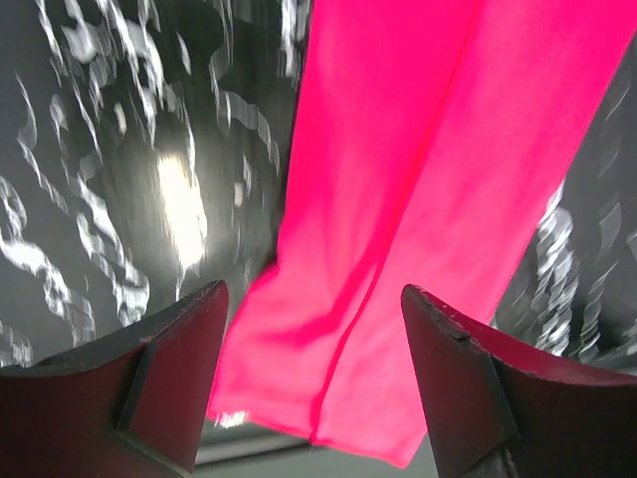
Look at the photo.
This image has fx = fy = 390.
[request] Estimate the distance between the camera and pixel (402, 141). Answer in centimetres. No need to be exact. Don't use digits.
[reply] twenty-seven centimetres
[request] Which of pixel (143, 324) and pixel (170, 123) is at the greater distance from the camera?
[reply] pixel (170, 123)
[request] Find the red cloth and give the pixel.
[reply] (418, 199)
